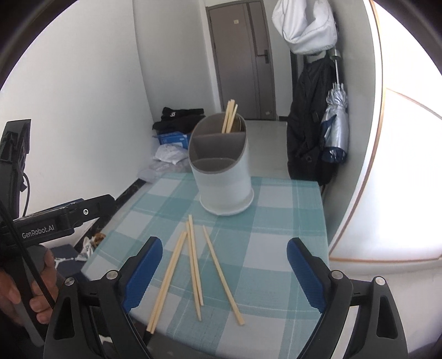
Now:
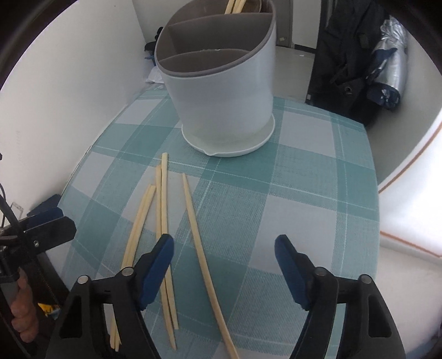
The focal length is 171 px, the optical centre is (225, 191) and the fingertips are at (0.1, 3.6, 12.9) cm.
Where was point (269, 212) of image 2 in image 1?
[252, 241]
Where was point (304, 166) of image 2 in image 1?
[272, 215]
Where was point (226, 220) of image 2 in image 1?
[229, 246]
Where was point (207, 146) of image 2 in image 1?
[216, 210]
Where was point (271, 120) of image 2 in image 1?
[251, 192]
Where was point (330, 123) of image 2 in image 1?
[291, 187]
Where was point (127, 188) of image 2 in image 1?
[166, 234]
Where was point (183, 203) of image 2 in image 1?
[204, 240]
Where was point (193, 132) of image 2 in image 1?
[209, 202]
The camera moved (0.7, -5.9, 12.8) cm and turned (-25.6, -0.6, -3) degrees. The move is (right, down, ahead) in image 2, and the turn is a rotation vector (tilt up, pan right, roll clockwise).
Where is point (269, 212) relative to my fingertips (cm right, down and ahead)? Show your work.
Match in image 1: (252, 241)
Lens distortion: too large to triangulate
Depth by eye ~ 14.5 cm
Right of the camera = (x - centre x) * depth / focal length = (269 - 225) * 14.5 / 171 = 3.7 cm
Down from the camera = (y - centre y) * depth / focal length = (212 - 191) * 14.5 / 171 = 1.8 cm
Offset = (right, down, depth) - fingertips = (3.7, 1.8, 14.5) - (0.1, 3.6, 12.9) = (3.6, -1.8, 1.6) cm
Between the fingers? no
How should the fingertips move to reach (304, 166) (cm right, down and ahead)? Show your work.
Match in image 1: (272, 215)
Lens distortion: too large to triangulate
Depth by eye ~ 16.4 cm
Right of the camera ~ 8.2 cm
Down from the camera ~ -2.7 cm
Offset = (right, down, depth) - fingertips = (8.2, -2.7, 16.4) - (0.1, 3.6, 12.9) = (8.1, -6.3, 3.5) cm
Between the fingers? no
